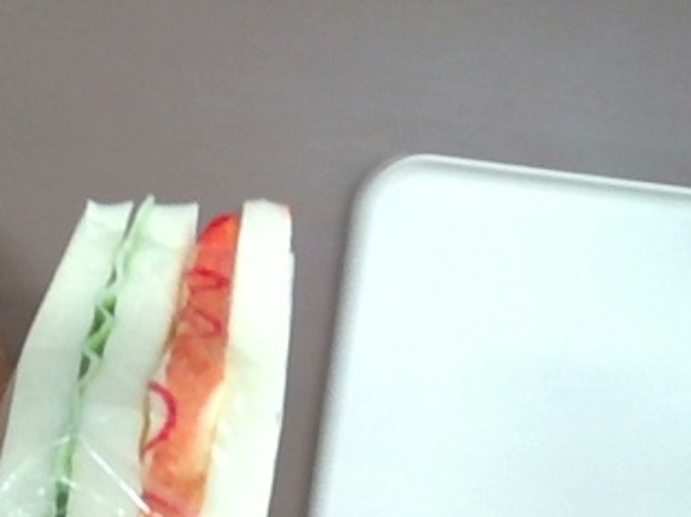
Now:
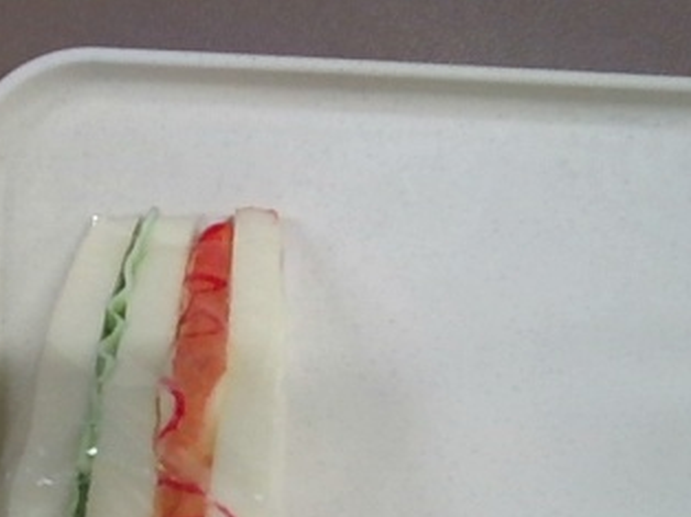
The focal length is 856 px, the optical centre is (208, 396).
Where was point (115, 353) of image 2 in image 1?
moved
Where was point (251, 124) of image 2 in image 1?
[495, 191]
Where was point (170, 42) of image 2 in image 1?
[462, 150]
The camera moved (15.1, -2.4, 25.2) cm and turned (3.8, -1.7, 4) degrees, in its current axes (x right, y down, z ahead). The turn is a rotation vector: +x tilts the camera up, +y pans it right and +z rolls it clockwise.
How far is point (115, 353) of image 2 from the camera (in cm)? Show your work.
Same point in image 1: it moved, so can't triangulate
Estimated depth ~ 17.5 cm
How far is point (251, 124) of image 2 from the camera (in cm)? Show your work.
Same point in image 1: (495, 191)
Lens distortion: small
With the camera's turn undone = (495, 191) rotated by (-3.8, 1.7, -4) degrees = (506, 228)
Shift in x = 506 - 251 = 255 px
Pixels from centre = 506 - 208 = 298 px
Depth = (focal length * move right - pixels from centre * move ahead) / shift = (856 * 15.1 - 298 * 25.2) / 255 = (12925.6 - 7509.6) / 255 = 5416 / 255 = 21.2 cm
